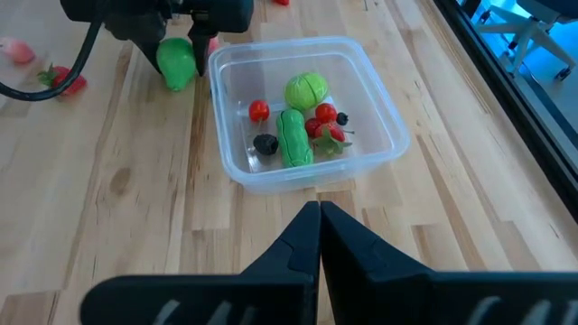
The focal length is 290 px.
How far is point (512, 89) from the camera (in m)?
0.40
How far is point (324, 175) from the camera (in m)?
0.28
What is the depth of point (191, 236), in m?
0.27
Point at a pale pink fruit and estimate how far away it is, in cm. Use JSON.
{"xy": [14, 46], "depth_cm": 35.4}
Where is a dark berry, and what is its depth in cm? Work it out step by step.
Pixel: (265, 143)
Opposite edges: (253, 144), (278, 144)
Span in the image = 278 - 253 = 25 px
Physical span ~ 2.8 cm
Depth = focal length * physical span / span in the image = 290 * 2.8 / 25 = 32.5 cm
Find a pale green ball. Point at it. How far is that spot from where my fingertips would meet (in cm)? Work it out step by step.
Where the fingertips would meet: at (322, 214), depth ~ 10.9 cm
Pale green ball: at (308, 87), depth ~ 33.2 cm
Forward = object depth - fingertip depth = 33.2 - 10.9 = 22.3 cm
Right of the fingertips ~ 0.6 cm
Down from the fingertips ~ -10.6 cm
Distance = sqrt(forward**2 + right**2 + down**2) = sqrt(22.3**2 + 0.6**2 + (-10.6)**2) = 24.7 cm
